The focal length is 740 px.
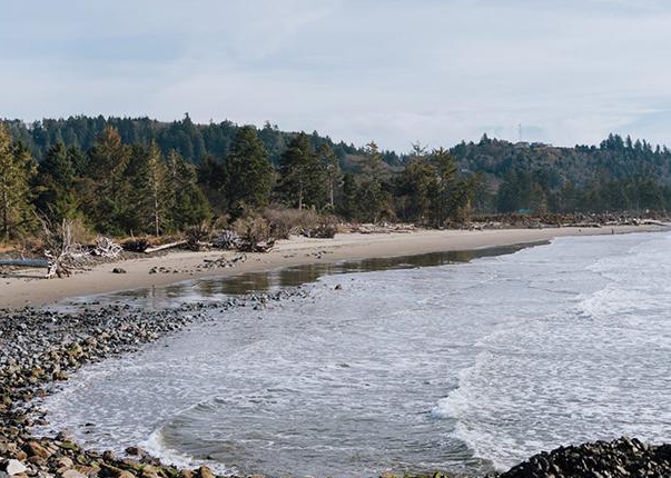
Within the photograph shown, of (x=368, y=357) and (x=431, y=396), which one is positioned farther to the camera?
(x=368, y=357)

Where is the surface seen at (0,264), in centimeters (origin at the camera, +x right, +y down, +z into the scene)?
(-1436, 106, 3253)

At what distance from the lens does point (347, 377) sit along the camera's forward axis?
46.0 feet

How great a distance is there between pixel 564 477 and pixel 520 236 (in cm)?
7196

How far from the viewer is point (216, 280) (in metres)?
31.8

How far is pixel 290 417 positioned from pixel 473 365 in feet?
16.4

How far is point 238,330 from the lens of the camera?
19.3 meters

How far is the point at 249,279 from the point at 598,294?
14.5 metres

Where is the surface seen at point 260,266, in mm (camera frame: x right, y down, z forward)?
(-3795, 1384, 38267)

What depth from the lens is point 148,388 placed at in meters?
13.3

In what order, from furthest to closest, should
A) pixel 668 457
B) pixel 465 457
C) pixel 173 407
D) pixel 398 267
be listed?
pixel 398 267, pixel 173 407, pixel 465 457, pixel 668 457

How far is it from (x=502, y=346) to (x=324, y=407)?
642 cm

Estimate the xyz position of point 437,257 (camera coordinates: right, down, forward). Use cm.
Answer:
(655, 117, 4720)

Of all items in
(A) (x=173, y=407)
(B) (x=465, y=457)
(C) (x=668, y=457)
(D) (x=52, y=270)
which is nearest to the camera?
(C) (x=668, y=457)

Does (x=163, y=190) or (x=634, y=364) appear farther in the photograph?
(x=163, y=190)

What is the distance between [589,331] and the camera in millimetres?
18768

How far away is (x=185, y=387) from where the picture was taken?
525 inches

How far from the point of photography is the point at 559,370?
47.3 ft

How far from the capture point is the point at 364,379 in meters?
13.8

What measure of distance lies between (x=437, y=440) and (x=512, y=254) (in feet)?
135

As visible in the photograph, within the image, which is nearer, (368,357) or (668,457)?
(668,457)

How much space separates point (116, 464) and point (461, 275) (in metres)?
27.0

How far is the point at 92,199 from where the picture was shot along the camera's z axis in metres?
50.7
